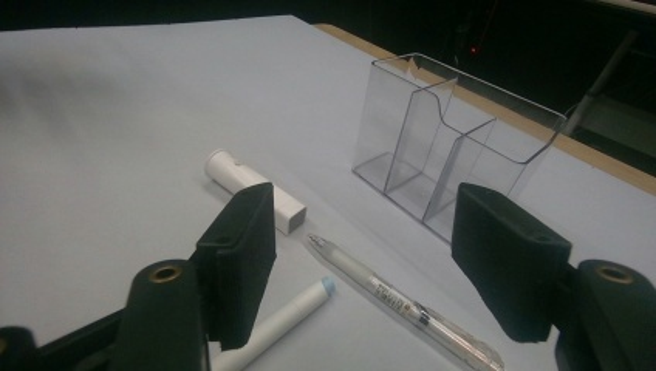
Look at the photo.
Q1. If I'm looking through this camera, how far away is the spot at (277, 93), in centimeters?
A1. 41.5 cm

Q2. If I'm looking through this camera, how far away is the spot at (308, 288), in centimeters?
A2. 20.0 cm

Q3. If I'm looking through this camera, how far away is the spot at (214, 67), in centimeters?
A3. 44.8 cm

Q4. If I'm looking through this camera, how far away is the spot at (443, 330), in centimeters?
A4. 19.4 cm

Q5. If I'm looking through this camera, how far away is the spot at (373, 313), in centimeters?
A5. 20.4 cm

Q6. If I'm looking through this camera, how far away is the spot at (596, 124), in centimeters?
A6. 145.5 cm

